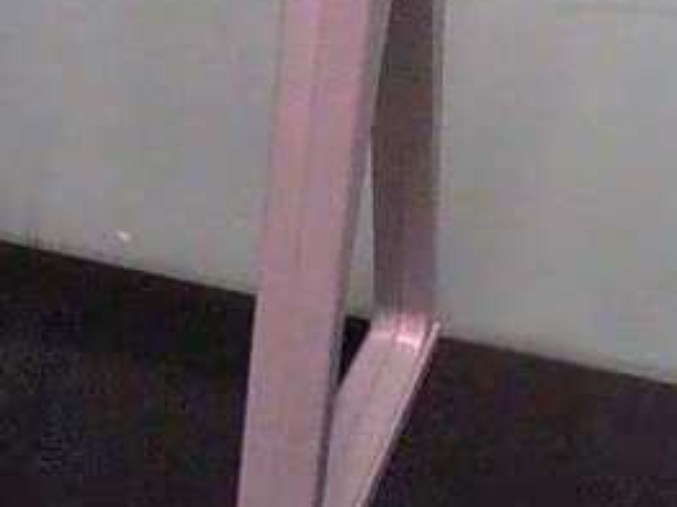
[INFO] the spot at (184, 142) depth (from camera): 43 centimetres
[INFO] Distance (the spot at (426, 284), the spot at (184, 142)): 12 centimetres
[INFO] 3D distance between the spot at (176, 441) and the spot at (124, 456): 2 centimetres
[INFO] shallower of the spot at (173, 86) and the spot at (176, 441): the spot at (176, 441)
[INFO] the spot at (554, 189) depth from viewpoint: 38 centimetres
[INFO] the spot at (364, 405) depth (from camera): 36 centimetres
